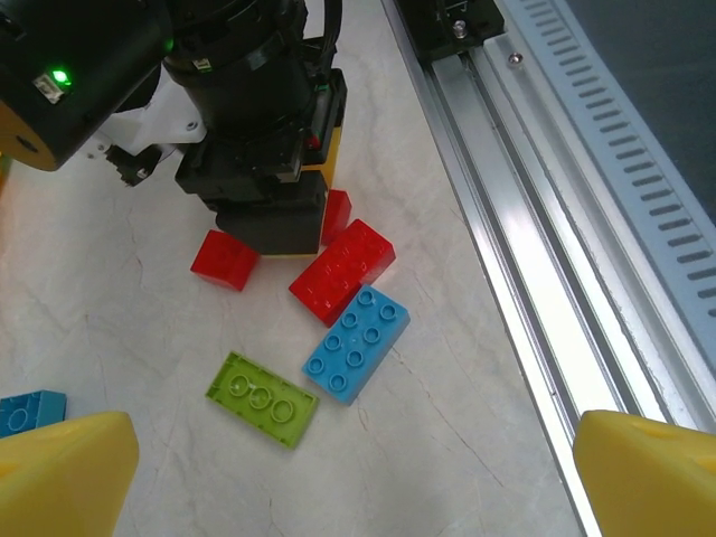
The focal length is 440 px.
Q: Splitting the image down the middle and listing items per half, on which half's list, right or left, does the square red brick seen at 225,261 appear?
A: left
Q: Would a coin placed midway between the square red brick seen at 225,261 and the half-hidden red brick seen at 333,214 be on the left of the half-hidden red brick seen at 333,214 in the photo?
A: yes
